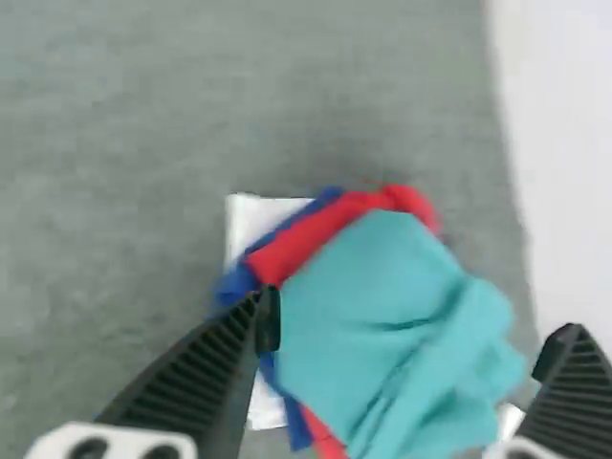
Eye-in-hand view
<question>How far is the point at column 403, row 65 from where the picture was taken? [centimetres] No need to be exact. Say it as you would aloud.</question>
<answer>Forty-four centimetres.</answer>
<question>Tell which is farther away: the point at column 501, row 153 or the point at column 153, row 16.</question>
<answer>The point at column 501, row 153.</answer>
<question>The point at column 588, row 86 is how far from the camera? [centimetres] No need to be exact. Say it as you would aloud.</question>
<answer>Forty-two centimetres.</answer>
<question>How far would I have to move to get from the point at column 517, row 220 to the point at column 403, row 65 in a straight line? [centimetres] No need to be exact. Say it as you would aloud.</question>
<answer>Twenty-one centimetres.</answer>
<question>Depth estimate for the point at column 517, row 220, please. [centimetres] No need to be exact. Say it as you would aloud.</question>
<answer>Forty-seven centimetres.</answer>
